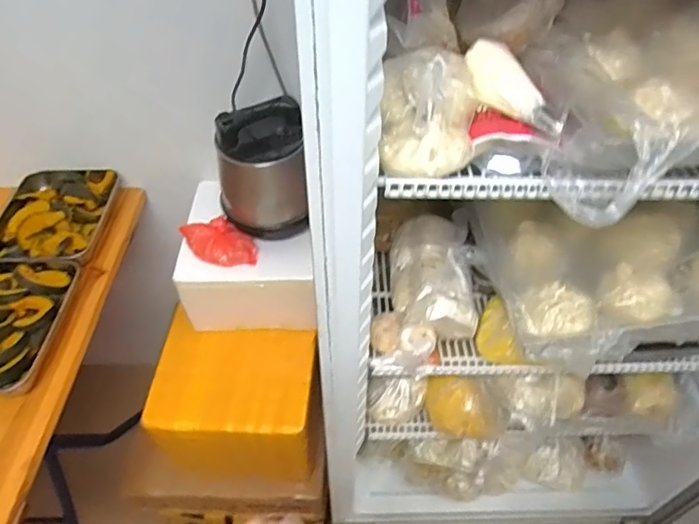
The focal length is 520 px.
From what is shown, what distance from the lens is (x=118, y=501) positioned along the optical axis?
120.6 centimetres

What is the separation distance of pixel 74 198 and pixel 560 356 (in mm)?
897

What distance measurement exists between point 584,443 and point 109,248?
3.362 feet

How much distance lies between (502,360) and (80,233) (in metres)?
0.80

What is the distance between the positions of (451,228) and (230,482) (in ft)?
2.83

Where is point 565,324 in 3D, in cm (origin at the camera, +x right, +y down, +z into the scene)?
(26.7, 7.8, 63.9)

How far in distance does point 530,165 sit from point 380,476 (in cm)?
75.4

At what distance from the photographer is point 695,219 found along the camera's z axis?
0.71m

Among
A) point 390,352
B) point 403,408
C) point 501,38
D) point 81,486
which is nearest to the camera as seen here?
point 501,38

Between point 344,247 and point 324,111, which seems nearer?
point 324,111

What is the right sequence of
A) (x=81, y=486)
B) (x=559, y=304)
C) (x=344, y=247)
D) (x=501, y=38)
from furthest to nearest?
1. (x=81, y=486)
2. (x=559, y=304)
3. (x=501, y=38)
4. (x=344, y=247)

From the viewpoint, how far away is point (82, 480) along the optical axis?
119.7cm

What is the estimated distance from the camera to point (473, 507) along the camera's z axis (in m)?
1.04

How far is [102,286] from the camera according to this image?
3.123 feet

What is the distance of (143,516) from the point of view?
48.26 inches

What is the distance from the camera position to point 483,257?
73.5cm

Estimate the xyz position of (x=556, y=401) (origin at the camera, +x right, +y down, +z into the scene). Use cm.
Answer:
(30.8, 20.7, 76.7)

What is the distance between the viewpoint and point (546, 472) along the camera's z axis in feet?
3.37

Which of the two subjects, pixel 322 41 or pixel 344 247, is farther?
pixel 344 247

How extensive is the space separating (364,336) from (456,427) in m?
0.29

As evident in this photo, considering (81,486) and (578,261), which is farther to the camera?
(81,486)

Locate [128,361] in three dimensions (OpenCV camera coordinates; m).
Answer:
(-0.630, 0.283, 1.475)

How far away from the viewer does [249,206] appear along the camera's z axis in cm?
93.4
